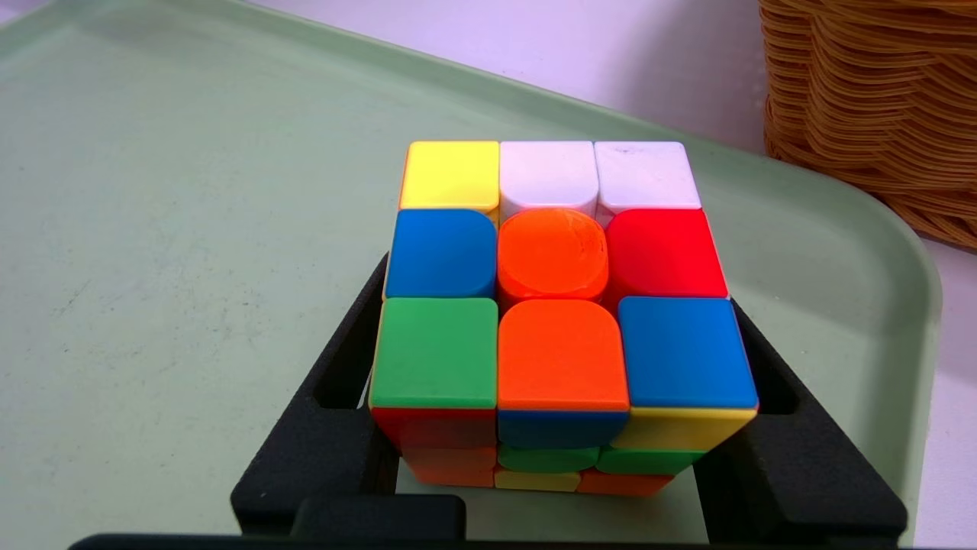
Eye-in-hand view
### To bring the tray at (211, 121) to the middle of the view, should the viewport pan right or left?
left

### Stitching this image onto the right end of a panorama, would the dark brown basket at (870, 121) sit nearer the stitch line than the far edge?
no

